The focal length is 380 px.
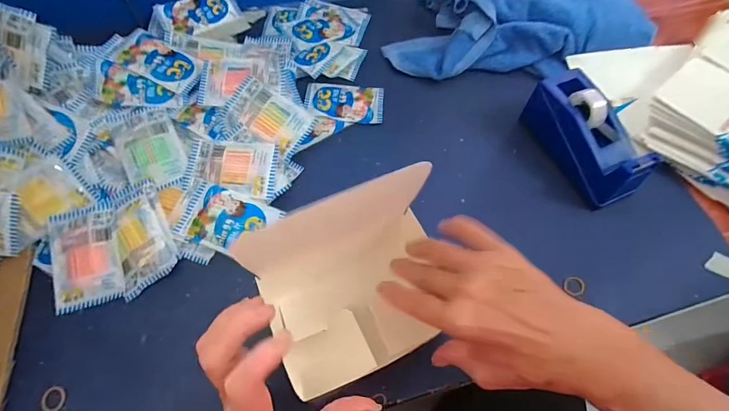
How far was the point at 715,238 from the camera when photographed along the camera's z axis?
1.395 ft

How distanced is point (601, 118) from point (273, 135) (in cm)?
36.9

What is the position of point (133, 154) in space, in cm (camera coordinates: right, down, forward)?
(-26.6, -5.9, 44.1)

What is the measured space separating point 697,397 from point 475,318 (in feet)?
0.455

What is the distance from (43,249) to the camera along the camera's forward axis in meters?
0.407

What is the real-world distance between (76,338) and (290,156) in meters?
0.282

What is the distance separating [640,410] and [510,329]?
89mm

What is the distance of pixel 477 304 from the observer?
26.2cm

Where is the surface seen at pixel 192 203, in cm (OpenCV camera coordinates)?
(-19.1, -0.2, 42.7)

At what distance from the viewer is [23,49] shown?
0.398 meters

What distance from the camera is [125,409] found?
1.130ft

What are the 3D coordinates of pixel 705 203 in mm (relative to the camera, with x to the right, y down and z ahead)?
(401, -3, 450)

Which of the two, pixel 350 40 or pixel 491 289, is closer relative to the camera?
pixel 491 289

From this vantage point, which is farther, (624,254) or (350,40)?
(350,40)

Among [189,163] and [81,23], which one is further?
[81,23]

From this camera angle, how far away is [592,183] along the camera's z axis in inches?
16.74

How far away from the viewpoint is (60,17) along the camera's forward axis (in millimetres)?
676

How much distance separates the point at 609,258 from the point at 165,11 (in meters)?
0.654

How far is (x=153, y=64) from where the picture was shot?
46.8 centimetres

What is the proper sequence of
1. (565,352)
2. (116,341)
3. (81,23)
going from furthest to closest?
1. (81,23)
2. (116,341)
3. (565,352)

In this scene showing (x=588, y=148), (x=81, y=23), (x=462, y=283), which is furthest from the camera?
(x=81, y=23)

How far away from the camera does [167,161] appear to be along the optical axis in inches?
17.51

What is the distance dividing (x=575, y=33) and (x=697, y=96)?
0.534ft
